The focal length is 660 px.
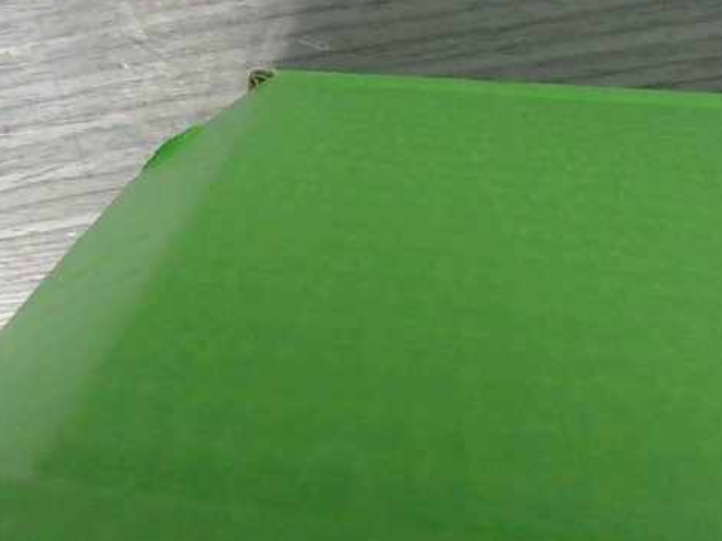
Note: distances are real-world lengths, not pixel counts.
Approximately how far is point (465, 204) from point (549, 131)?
3.0cm

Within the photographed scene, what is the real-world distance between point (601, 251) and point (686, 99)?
58mm

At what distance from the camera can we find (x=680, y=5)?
111 mm

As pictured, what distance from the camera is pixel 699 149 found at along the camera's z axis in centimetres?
10.2

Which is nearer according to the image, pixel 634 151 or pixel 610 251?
pixel 610 251

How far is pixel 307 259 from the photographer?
7.1 cm

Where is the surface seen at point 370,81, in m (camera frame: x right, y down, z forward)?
(0.001, -0.033, 0.118)

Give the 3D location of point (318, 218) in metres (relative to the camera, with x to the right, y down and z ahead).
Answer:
(-0.005, -0.006, 0.078)

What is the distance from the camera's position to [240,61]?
0.118 metres

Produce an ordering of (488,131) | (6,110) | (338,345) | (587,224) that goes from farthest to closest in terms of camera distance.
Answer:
(6,110) → (488,131) → (587,224) → (338,345)

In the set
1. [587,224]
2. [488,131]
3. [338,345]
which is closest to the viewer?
[338,345]

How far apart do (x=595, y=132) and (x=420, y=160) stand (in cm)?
3.0

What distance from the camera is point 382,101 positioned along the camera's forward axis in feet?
0.368

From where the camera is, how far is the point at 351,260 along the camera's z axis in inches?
2.79

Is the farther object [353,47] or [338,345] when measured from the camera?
[353,47]

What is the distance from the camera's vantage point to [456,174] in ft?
0.296

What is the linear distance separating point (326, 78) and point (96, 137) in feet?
0.158

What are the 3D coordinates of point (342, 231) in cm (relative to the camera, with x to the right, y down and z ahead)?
(-0.2, -0.4, 7.6)

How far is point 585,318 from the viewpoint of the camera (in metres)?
0.065

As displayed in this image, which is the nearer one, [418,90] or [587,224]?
[587,224]

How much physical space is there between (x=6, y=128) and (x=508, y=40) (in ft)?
0.316

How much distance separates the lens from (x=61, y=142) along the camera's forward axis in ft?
0.420

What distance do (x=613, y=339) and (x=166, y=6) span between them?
0.091 meters
